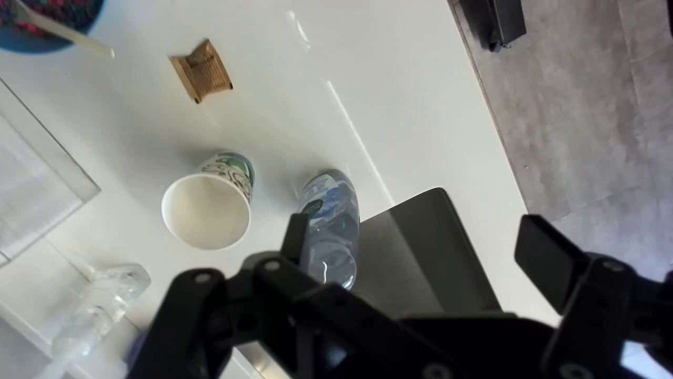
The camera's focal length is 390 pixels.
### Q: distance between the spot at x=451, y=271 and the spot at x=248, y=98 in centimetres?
Around 53.1 cm.

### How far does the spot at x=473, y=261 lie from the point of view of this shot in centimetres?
Around 55.6 cm.

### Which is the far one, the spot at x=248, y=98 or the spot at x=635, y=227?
The spot at x=635, y=227.

